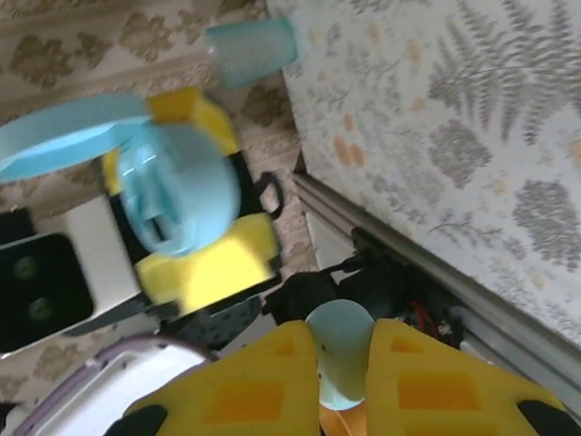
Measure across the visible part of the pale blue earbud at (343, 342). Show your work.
True span ≈ 1.9 cm
Edges: (336, 299), (355, 406)
Apparent span = √((355 − 336)² + (406 − 299)²) = 109 px
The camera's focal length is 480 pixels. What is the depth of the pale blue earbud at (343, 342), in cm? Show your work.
Depth = focal length × true span / apparent span = 480 × 1.9 / 109 = 8.4 cm
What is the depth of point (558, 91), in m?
0.27
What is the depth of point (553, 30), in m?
0.25
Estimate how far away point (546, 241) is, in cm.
31.5
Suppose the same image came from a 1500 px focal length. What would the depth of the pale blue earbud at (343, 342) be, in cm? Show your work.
Depth = focal length × true span / apparent span = 1500 × 1.9 / 109 = 26.1 cm
